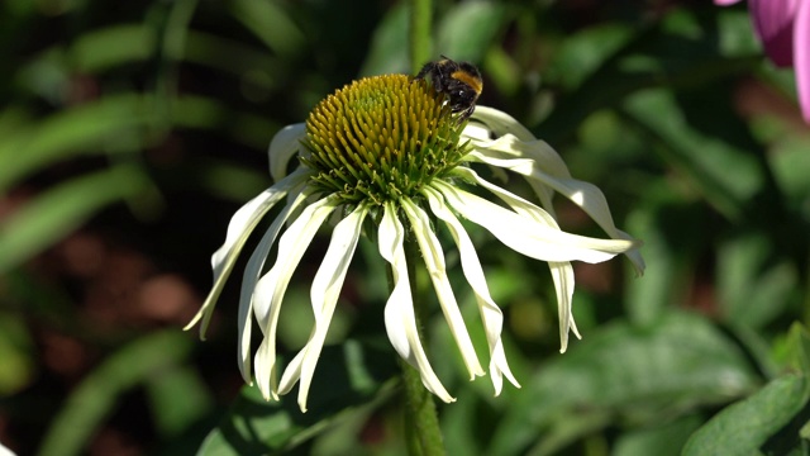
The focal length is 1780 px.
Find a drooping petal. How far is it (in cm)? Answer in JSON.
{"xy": [324, 300], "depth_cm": 34.0}
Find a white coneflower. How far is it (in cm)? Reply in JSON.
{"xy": [401, 200], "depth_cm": 36.7}
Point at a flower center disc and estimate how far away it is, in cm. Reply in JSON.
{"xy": [381, 139], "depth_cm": 37.8}
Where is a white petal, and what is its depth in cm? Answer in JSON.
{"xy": [480, 293], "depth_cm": 33.6}
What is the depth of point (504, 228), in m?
0.349
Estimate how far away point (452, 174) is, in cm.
37.5
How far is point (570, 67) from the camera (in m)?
0.483
